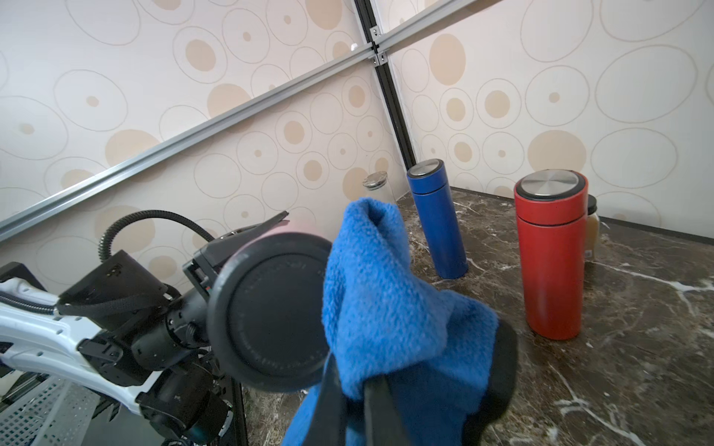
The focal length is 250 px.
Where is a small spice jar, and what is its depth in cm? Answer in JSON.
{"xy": [593, 220], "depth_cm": 37.9}
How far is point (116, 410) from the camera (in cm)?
59.1
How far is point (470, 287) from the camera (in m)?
0.472
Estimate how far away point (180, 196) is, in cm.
60.0
